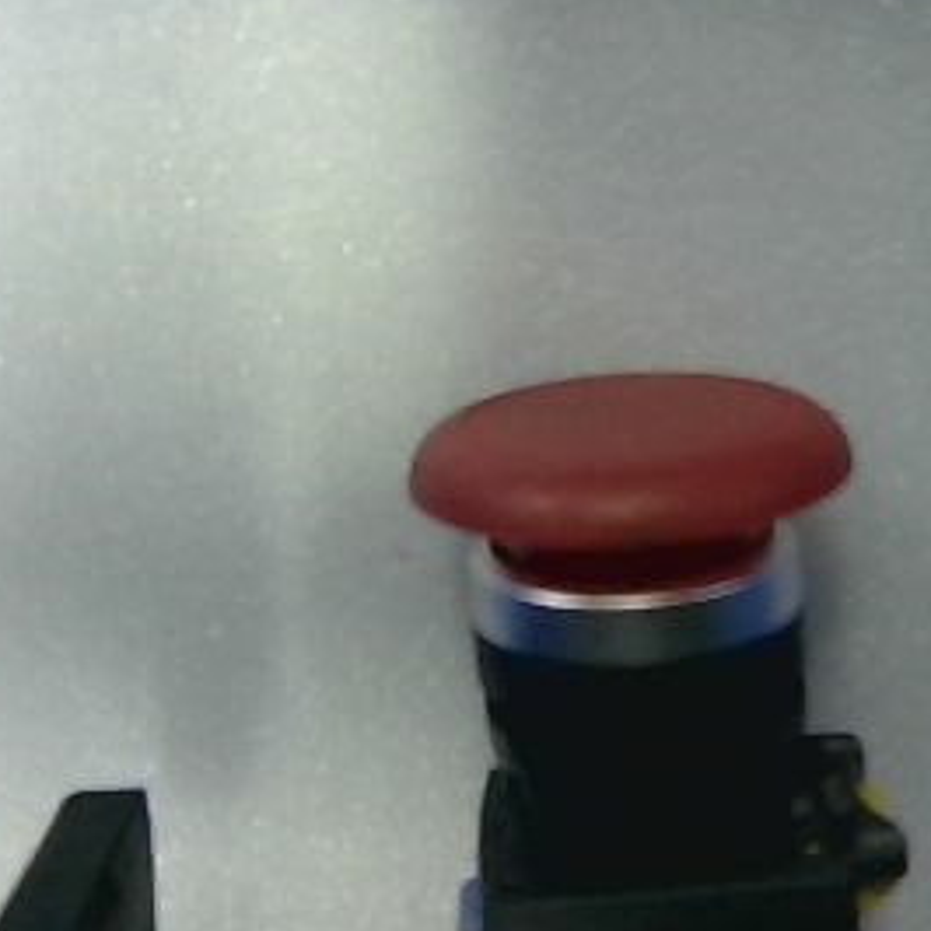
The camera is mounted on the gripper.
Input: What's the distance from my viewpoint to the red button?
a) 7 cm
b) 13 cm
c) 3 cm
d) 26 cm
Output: b
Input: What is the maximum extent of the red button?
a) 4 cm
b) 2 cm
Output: a
